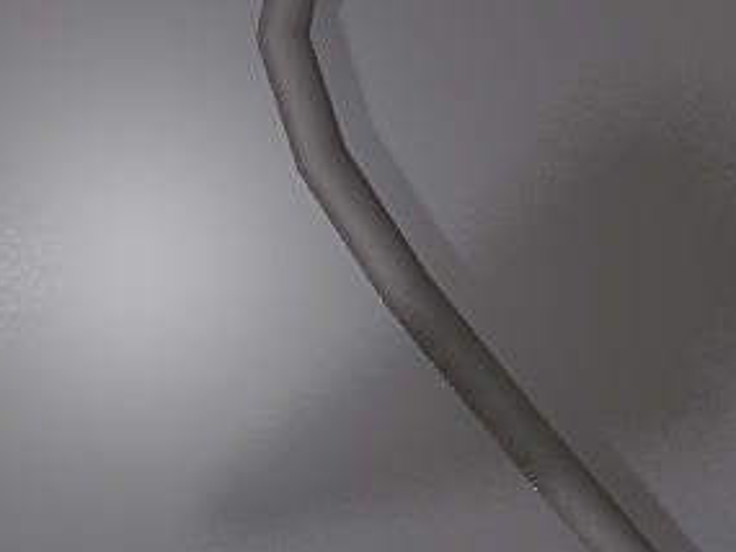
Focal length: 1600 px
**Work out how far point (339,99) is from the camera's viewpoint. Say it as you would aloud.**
Eighteen centimetres.

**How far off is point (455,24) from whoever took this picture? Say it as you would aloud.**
Eighteen centimetres.

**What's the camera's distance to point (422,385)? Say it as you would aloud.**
Nineteen centimetres.

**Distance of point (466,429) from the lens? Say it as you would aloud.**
Nineteen centimetres.

